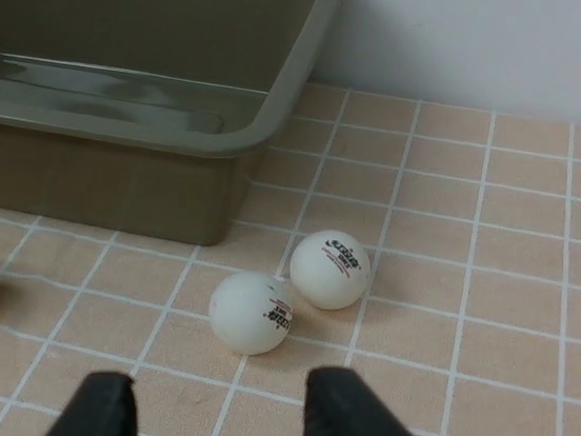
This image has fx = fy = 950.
Between the surface at (338,268) and the surface at (147,32), the one lying at greater depth is the surface at (147,32).
The surface at (137,238) lies at roughly 0.535m from the camera.
Relative to the camera, the surface at (424,213) sits at a depth of 0.563m.
The surface at (424,213) and the surface at (183,330) are 0.167m apart.
The distance from the camera to the surface at (183,330) comes out to 0.479m.
The camera sees the surface at (445,286) at a depth of 0.514m.
From the look of it, the surface at (498,160) is 0.607m from the camera.
